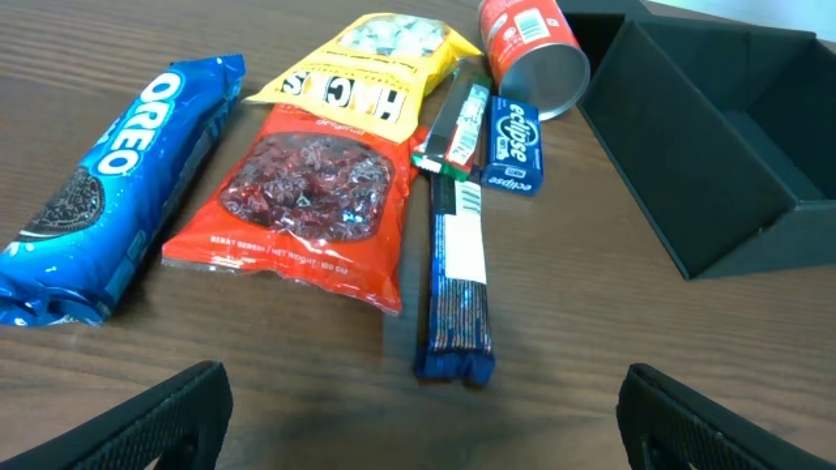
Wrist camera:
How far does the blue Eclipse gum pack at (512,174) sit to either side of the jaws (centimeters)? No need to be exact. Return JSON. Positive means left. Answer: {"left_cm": -6}
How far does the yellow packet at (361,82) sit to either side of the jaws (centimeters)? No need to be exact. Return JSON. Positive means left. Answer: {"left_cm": 4}
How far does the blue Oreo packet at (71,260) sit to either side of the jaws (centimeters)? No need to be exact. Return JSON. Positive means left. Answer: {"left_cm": 14}
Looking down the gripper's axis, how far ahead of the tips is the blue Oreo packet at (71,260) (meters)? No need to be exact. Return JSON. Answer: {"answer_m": 0.08}
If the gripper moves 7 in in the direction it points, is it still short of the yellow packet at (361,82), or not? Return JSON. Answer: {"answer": true}
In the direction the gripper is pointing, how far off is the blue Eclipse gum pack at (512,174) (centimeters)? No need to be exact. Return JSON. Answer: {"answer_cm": 20}
